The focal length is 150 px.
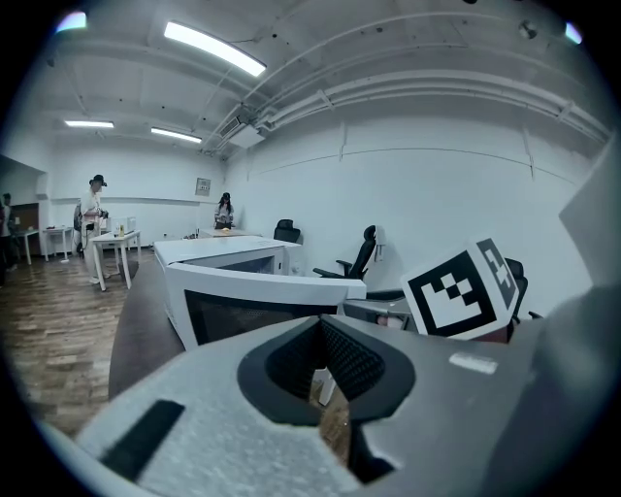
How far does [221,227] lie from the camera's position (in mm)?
3171

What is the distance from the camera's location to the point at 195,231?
13.322 feet

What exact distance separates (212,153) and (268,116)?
3239mm

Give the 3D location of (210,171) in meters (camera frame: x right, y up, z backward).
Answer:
(-3.458, 2.532, -3.959)

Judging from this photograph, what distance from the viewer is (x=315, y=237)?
7.416 feet

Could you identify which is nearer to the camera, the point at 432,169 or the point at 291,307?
the point at 291,307

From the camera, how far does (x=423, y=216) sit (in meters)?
1.383

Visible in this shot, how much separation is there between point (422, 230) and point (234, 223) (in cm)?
438.9

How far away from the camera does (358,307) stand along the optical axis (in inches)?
6.92

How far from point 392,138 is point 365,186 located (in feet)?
2.442

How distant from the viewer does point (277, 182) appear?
8.961 feet

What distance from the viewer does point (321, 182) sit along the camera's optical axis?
2.140 metres

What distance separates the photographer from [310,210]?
2.290 m

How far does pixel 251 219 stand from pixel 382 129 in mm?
3157

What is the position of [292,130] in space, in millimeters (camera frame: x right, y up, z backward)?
(-432, 2346, -2472)

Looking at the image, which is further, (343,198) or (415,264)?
(343,198)

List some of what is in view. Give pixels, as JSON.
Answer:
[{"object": "door", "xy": [257, 315]}]

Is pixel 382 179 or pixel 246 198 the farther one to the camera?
pixel 246 198
